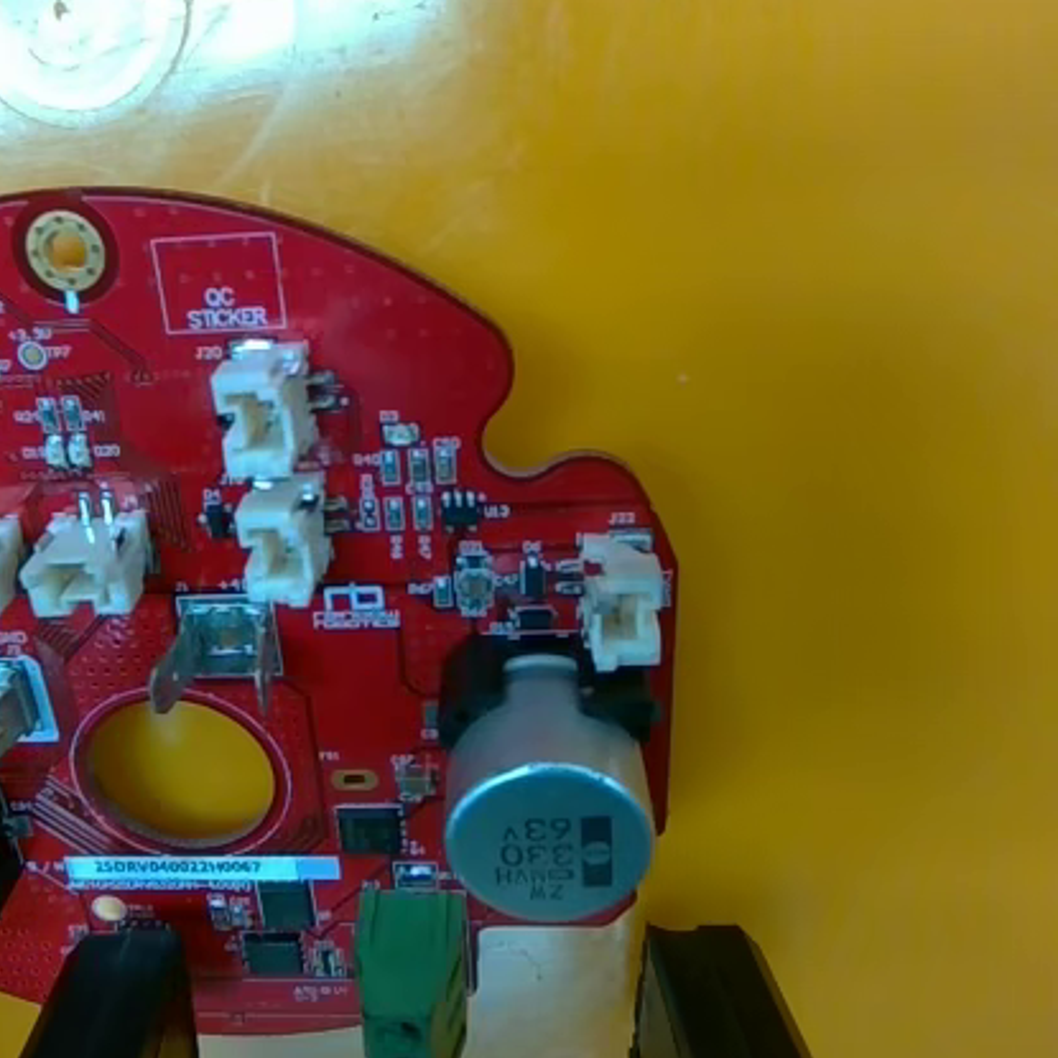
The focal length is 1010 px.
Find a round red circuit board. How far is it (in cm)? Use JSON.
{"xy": [217, 587], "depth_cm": 8.6}
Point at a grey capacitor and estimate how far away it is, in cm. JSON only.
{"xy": [546, 819], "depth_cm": 7.4}
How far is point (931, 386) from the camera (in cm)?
8.8
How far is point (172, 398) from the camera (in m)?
0.079
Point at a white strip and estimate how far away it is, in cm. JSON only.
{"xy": [202, 870], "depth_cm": 10.1}
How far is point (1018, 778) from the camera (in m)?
0.098
